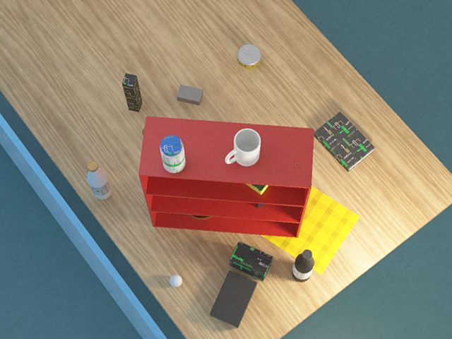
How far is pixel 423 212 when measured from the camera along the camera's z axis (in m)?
2.81

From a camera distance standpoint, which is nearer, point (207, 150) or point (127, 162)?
point (207, 150)

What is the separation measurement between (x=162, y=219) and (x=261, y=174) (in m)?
0.57

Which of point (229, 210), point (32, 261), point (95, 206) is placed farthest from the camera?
point (32, 261)

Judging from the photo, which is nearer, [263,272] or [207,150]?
[207,150]

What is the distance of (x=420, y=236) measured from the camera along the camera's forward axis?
369.7 centimetres

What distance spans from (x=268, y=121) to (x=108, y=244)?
1.11 m

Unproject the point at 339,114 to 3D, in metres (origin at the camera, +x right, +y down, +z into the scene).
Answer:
(0.385, -0.186, 2.908)

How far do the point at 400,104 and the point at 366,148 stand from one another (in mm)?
1132

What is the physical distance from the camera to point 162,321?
11.708 ft

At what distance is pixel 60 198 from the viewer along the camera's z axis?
96.77 inches

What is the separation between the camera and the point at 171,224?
110.00 inches

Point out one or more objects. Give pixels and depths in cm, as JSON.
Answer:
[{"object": "box", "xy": [251, 260], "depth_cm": 267.4}, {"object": "mug", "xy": [245, 147], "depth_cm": 236.9}]

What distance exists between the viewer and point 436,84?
3958mm

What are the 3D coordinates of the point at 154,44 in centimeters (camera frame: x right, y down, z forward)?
(-25.5, -44.3, 304.0)

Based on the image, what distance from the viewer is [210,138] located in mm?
2383

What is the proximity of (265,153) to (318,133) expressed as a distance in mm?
560

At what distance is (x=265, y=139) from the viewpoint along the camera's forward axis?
238.2cm
